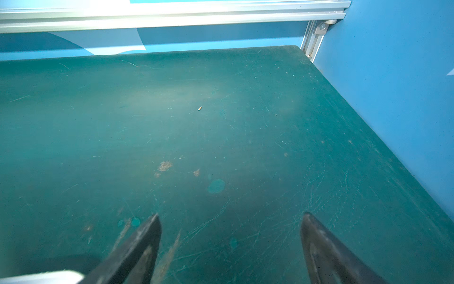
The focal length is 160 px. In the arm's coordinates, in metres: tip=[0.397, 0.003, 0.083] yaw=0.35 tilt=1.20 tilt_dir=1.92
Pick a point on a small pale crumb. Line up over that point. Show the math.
Small pale crumb: pixel (200, 108)
Spot straight below the gripper: (225, 249)
Error right in the image ≈ -0.045 m
Error up in the image ≈ 0.179 m
Image right, in the arm's axes = (cos(yaw), sin(yaw)) = (cos(0.35), sin(0.35)) = (0.939, 0.343)
Image up, in the arm's axes = (-sin(yaw), cos(yaw)) = (-0.343, 0.939)
Move = error right × image right + error up × image up = -0.045 × (0.939, 0.343) + 0.179 × (-0.343, 0.939) = (-0.104, 0.153) m
Goal = tip + move = (0.397, 0.003) + (-0.104, 0.153) = (0.293, 0.156) m
Length of the move = √((-0.104)² + 0.153²) = 0.185 m
Lined up before moving (within 0.02 m)? 0.185 ≥ 0.02, so no
